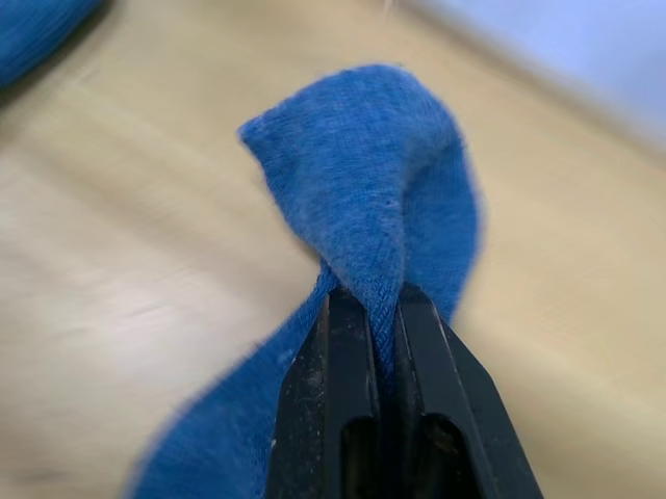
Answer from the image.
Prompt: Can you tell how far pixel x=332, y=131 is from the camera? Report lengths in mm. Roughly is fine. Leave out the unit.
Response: 102

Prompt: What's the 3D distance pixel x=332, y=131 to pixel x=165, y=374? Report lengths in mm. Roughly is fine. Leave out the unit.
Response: 76

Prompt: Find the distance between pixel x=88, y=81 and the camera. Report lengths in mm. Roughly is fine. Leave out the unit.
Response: 151

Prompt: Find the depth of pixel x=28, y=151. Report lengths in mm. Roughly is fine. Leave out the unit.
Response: 136

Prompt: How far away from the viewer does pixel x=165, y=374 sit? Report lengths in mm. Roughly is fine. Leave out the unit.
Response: 106

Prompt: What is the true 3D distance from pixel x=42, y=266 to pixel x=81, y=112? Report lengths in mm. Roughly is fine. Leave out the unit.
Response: 62

